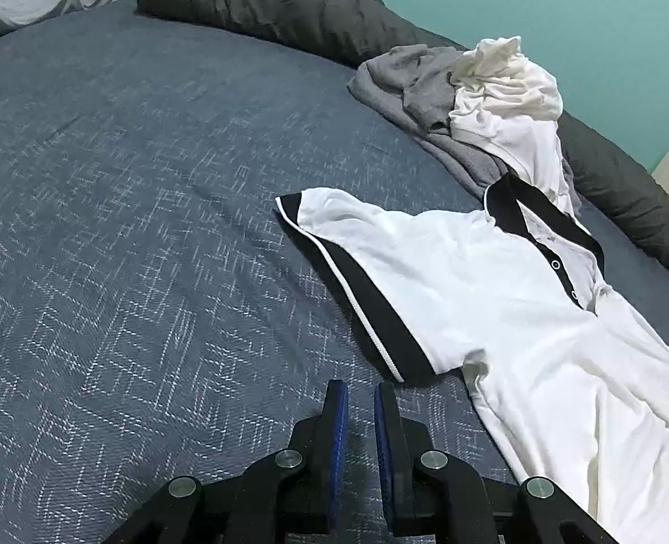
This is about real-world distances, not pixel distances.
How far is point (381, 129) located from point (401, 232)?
0.678 ft

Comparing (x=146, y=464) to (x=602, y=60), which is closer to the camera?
(x=146, y=464)

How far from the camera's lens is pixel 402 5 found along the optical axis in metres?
0.674

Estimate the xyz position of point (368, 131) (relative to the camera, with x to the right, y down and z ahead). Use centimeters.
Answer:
(3.5, -15.3, 35.5)

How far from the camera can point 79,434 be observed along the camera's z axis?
87 millimetres

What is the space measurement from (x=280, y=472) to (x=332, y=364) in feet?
0.259

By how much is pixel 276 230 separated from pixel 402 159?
0.200 m

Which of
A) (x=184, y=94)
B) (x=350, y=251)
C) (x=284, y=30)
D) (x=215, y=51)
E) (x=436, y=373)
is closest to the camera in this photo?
(x=436, y=373)

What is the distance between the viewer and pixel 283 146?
0.267 m

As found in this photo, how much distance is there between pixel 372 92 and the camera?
16.80 inches

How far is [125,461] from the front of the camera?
0.290ft

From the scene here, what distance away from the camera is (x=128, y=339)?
11.6 cm

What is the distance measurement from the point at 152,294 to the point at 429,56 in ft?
1.578

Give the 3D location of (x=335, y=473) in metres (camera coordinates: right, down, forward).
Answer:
(0.000, 0.047, 0.071)

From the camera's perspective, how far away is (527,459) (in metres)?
0.143

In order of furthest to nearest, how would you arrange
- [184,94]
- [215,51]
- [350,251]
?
[215,51] → [184,94] → [350,251]

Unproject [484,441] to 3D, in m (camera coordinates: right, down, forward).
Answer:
(0.076, 0.086, 0.151)

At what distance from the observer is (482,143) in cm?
37.9

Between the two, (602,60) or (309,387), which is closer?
(309,387)

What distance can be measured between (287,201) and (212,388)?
0.123 m

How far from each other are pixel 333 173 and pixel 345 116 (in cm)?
14.2

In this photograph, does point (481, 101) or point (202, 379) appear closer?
point (202, 379)

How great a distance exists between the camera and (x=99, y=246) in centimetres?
13.8
